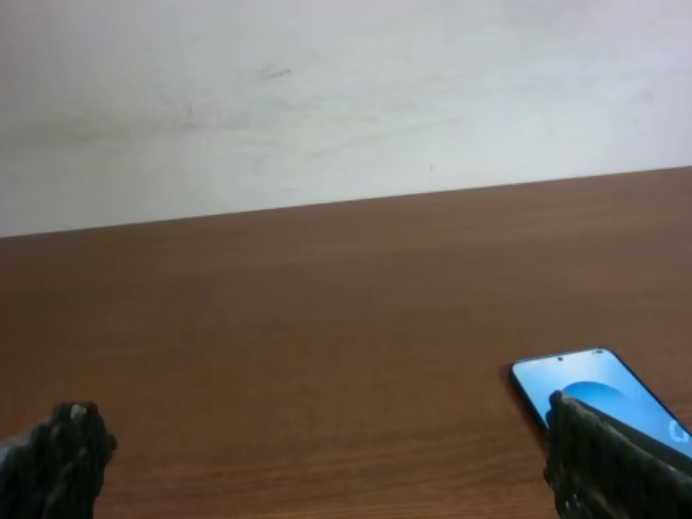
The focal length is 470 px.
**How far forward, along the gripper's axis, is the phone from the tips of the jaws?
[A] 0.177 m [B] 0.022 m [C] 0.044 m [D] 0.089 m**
A

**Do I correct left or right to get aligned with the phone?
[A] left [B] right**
B

